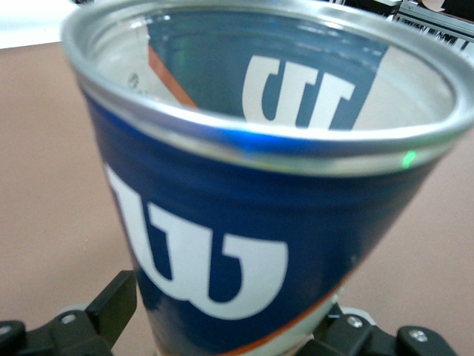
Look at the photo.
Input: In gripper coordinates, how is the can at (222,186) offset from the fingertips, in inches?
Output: To get to the can at (222,186): 0.2 inches to the right, 2.7 inches up and 3.4 inches back.
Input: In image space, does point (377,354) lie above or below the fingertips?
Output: In the image, point (377,354) is below the fingertips.
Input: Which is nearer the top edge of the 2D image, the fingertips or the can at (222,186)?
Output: The can at (222,186) is nearer the top of the 2D image than the fingertips.
